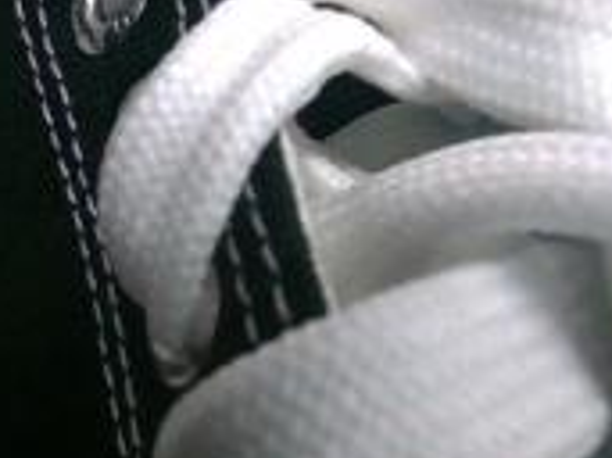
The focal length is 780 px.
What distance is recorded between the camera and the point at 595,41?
7.0 cm

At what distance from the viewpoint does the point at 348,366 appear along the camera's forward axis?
0.057 metres

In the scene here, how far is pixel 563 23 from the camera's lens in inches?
2.78

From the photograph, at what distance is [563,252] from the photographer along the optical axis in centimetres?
6.4

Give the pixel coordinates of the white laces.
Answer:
[463, 323]

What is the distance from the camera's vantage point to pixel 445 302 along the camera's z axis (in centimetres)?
6.0

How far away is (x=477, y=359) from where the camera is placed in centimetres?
5.9

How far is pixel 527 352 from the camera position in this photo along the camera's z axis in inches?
2.39

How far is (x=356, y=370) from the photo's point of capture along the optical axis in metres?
0.057
